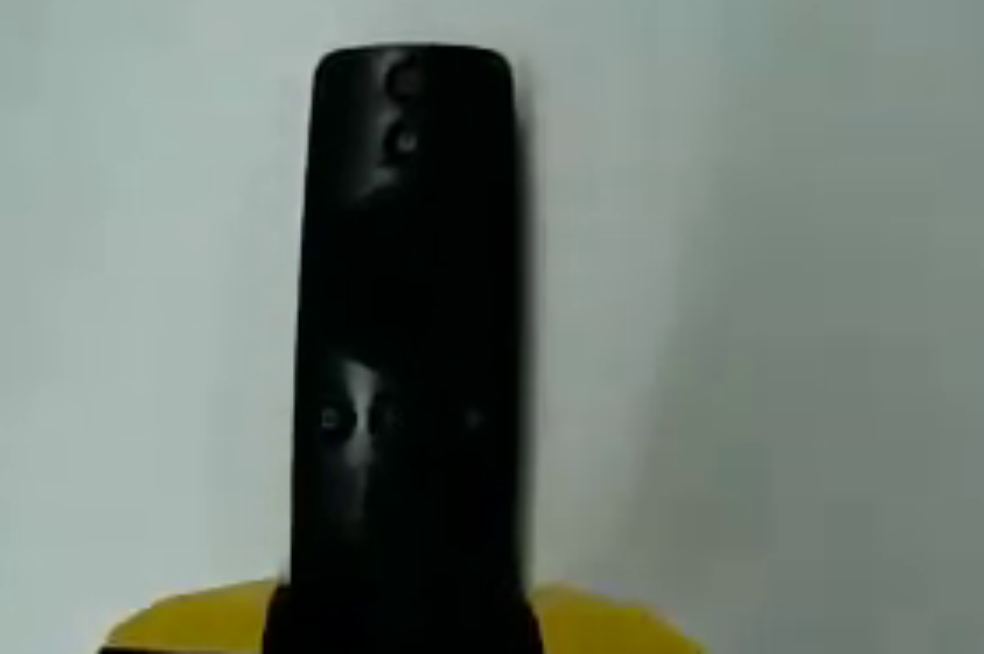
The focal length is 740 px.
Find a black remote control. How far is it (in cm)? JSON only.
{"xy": [400, 599], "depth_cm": 10.2}
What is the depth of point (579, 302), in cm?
13.7
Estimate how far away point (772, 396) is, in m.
0.13
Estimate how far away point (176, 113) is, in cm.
15.0
